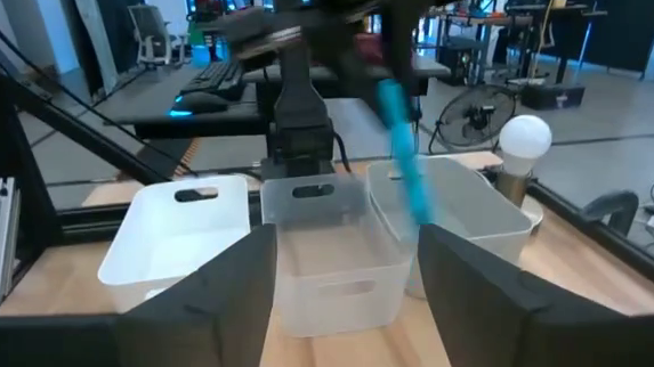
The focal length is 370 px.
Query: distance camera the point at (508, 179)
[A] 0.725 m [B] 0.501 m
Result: [B] 0.501 m
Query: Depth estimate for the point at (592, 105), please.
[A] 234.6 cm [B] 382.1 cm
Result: [B] 382.1 cm
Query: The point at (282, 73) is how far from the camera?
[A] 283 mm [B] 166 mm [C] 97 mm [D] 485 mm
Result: [D] 485 mm
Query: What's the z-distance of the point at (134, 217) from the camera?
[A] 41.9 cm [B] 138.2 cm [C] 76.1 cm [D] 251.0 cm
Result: [A] 41.9 cm
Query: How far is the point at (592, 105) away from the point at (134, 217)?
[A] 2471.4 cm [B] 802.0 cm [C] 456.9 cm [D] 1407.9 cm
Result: [C] 456.9 cm
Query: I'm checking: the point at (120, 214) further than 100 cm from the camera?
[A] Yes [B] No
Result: [B] No
